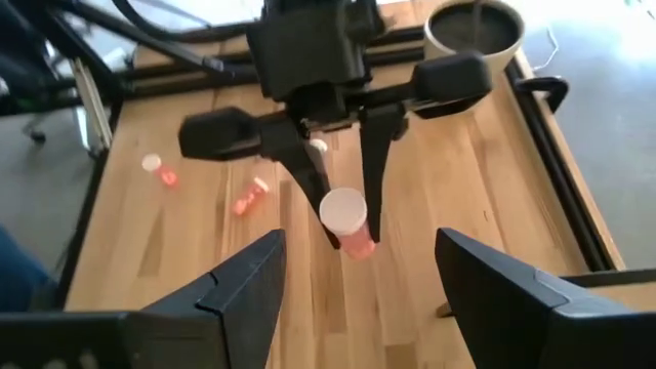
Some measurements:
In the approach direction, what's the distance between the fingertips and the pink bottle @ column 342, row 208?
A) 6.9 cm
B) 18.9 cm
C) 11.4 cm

A)

